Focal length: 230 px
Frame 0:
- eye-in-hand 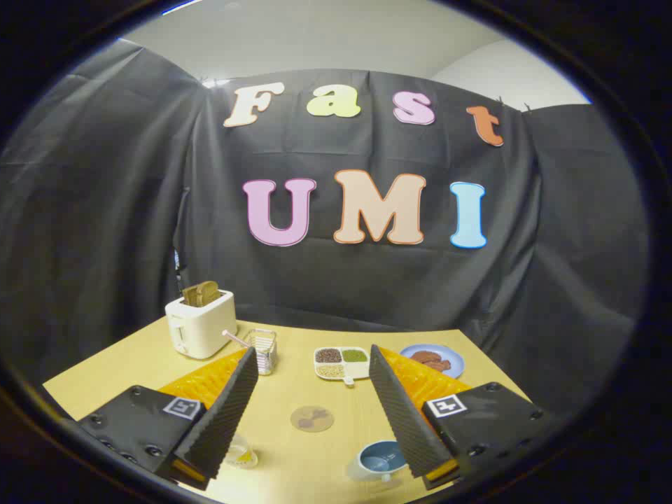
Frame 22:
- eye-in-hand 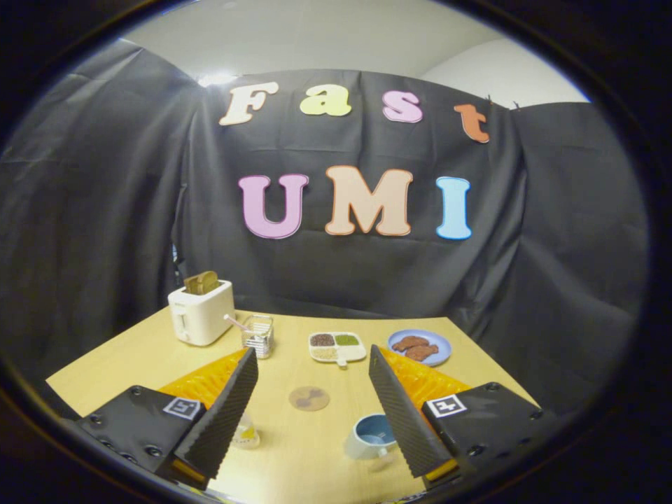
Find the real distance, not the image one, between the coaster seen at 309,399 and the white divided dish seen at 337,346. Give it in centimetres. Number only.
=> 20.9
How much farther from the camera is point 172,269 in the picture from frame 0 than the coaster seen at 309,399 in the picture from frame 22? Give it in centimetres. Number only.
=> 43.3
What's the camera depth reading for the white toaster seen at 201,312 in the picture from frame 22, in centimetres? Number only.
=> 47.9
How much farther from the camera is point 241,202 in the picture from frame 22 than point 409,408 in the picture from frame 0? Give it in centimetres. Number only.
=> 80.4
